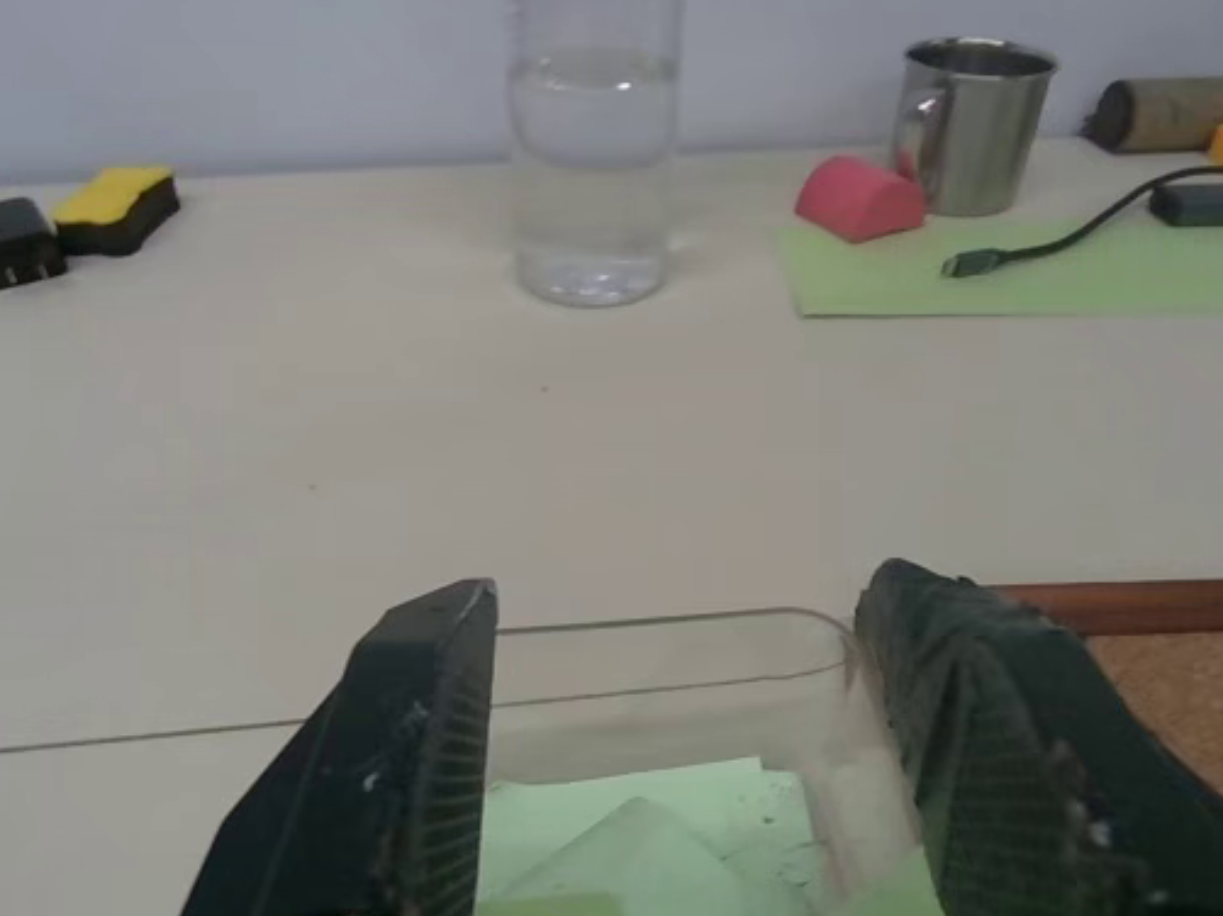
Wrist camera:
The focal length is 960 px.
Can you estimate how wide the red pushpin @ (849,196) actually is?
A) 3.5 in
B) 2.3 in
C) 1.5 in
C)
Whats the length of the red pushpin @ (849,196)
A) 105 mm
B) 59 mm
B)
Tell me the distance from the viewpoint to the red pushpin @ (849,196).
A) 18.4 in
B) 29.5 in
A)
